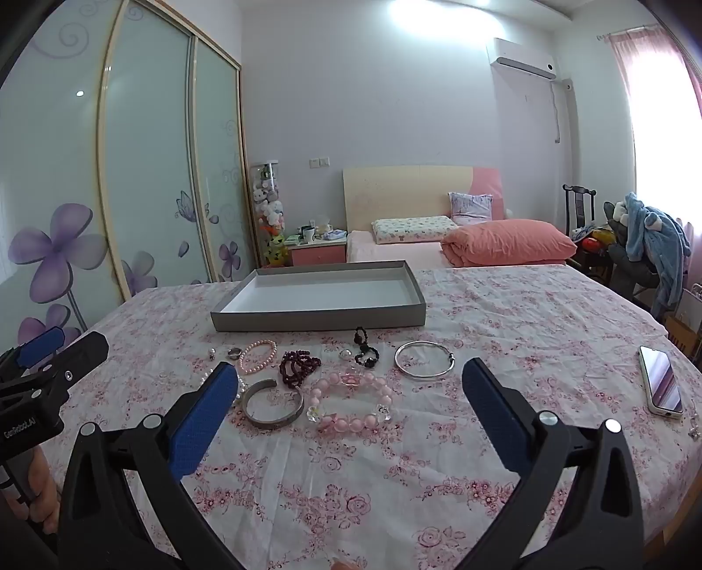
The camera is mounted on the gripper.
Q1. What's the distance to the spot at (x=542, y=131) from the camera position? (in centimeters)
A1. 198.7 centimeters

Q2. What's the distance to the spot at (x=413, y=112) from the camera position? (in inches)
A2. 79.8 inches

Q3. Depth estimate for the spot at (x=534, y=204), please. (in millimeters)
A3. 2289 millimeters

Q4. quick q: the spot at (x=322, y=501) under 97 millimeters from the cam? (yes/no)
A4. no

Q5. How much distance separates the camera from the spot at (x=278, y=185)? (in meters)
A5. 2.283 meters

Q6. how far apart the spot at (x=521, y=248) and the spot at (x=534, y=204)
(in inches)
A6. 67.5 inches

